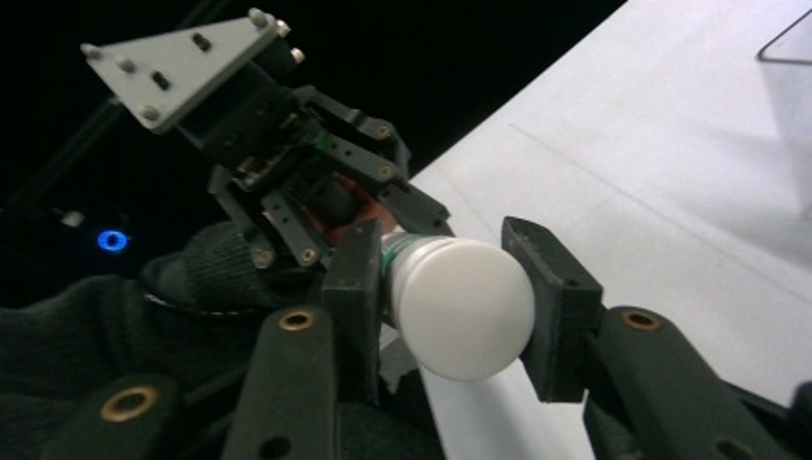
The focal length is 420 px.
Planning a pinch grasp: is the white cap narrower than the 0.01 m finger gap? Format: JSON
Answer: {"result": false}
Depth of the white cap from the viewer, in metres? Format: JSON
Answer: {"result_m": 0.081}
